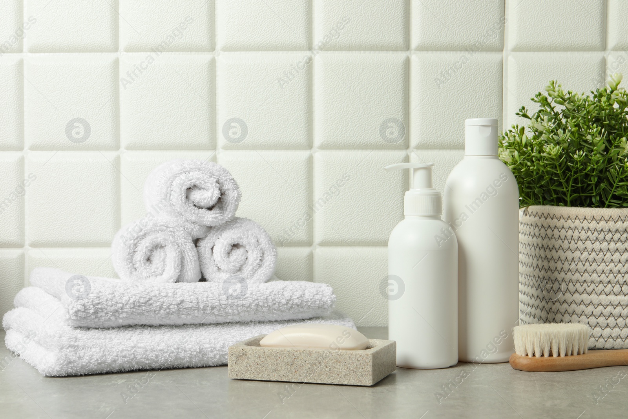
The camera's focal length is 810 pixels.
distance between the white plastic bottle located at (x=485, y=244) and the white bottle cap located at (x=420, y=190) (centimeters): 7
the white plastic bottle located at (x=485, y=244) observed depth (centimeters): 65
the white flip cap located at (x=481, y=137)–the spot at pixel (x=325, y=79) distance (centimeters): 23
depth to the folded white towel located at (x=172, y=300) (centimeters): 66
